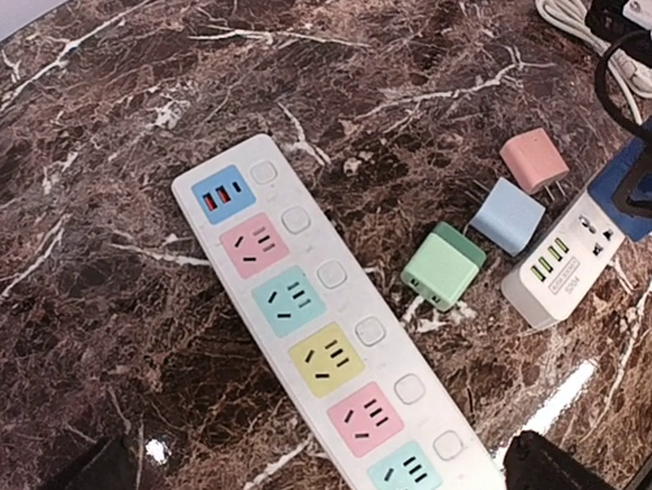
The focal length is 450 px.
1. what depth is the spot at pixel x=1, y=345 at
In millimetres, please. Number only.
270
2. What's the camera depth reading for the spot at pixel x=547, y=332? In millimetres, please. Number only.
295
3. please estimate depth for the spot at pixel x=454, y=317
In millimetres, please. Number only.
297
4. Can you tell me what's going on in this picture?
A long white power strip with pastel socket panels lies on a dark marbled surface beside three small pastel chargers and a shorter white power strip.
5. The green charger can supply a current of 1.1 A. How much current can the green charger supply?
1.1 A
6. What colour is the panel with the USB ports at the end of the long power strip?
Blue
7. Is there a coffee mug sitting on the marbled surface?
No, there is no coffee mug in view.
8. In this picture, how far from the camera is the long power strip @ x=326, y=352? In millimetres, please. Number only.
256
